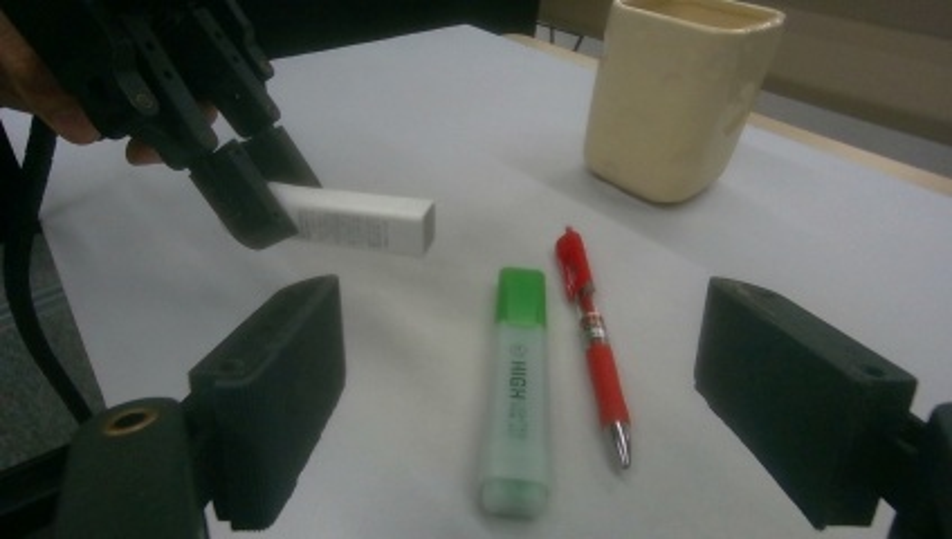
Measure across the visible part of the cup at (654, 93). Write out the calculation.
Actual size ≈ 9.4 cm
Edge pixels: (595, 82), (747, 112)
Size in the image = √((747 − 595)² + (112 − 82)²) = 155 px
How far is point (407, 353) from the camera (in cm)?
22.0
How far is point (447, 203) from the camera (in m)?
0.32
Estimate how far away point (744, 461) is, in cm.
18.8
